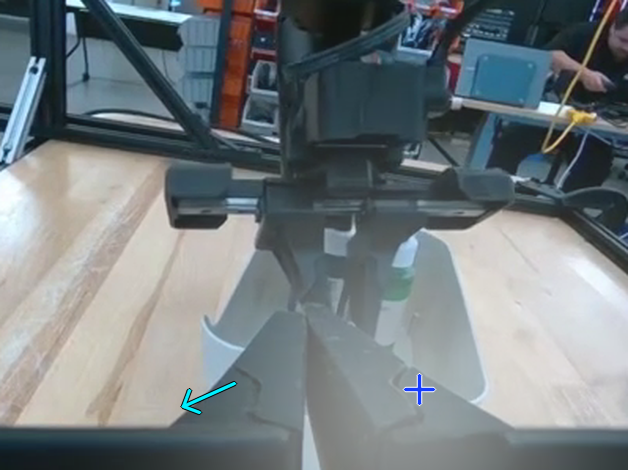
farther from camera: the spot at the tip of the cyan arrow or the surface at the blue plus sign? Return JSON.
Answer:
{"answer": "spot at the tip of the cyan arrow"}
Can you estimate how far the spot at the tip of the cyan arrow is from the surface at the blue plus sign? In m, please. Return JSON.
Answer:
{"answer_m": 0.258}
